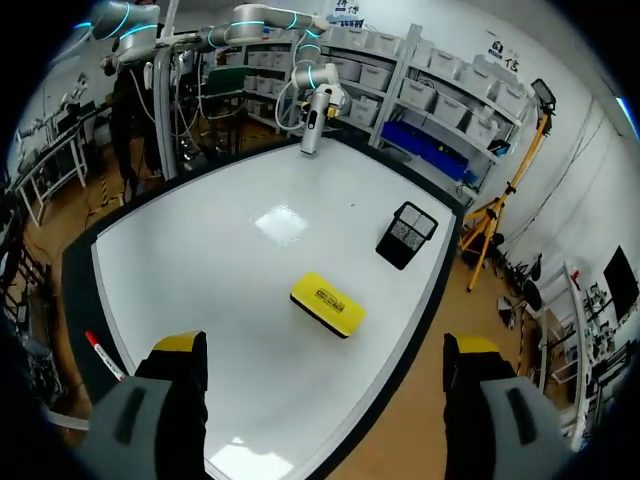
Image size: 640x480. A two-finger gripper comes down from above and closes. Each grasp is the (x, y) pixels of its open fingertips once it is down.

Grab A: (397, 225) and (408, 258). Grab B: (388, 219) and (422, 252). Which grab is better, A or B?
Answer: B

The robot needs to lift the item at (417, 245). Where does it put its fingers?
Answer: [[385, 227], [420, 254]]

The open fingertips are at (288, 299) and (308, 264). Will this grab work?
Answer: No

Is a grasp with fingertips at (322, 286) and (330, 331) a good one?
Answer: No

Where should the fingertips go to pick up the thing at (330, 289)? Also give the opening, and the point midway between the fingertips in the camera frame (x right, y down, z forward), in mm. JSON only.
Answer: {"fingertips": [[307, 329], [341, 289]], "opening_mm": 90, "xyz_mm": [1, 95, 306]}

